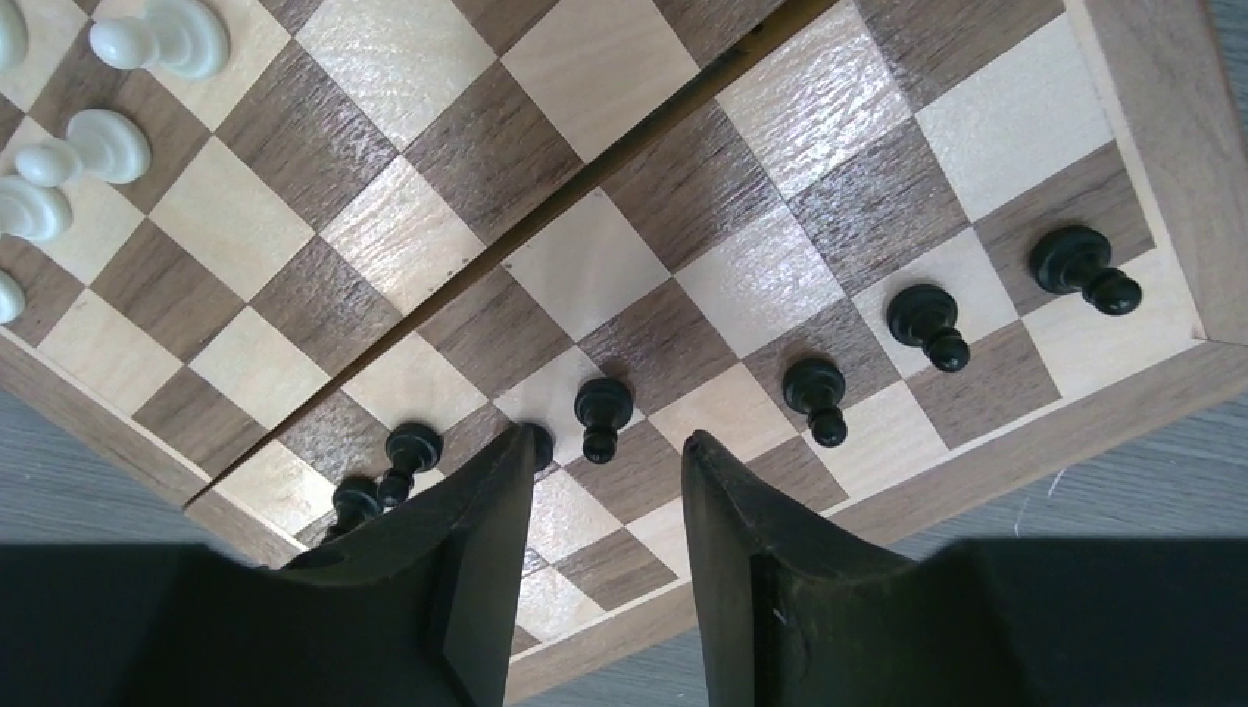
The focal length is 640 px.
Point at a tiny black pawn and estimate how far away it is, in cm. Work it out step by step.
Pixel: (604, 398)
Endpoints: (603, 379), (603, 463)
Size in pixels = 463 − 379 = 84 px
Physical size ≈ 2.2 cm
Distance = focal length × physical size ÷ size in pixels = 640 × 2.2 ÷ 84 = 16.8 cm
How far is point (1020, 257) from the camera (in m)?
0.15
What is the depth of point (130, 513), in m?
0.25
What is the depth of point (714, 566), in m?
0.10
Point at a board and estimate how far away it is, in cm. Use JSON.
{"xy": [924, 136], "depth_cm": 13.3}
